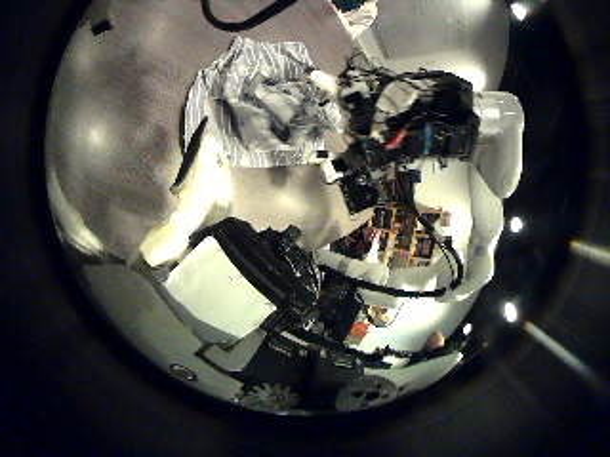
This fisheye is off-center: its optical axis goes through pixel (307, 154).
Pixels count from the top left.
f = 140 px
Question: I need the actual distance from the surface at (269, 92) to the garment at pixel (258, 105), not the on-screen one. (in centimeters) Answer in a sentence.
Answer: It comes to 4.2 centimetres.

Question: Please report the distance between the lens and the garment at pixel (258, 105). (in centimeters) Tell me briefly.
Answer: 27.4 centimetres from the camera.

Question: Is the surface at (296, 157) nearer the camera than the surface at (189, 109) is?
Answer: nope

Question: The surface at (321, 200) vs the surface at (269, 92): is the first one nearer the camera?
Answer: nope

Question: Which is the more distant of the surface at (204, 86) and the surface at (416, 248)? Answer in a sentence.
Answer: That's the surface at (416, 248).

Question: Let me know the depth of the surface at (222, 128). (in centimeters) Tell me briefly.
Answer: Estimated at 22.3 centimetres.

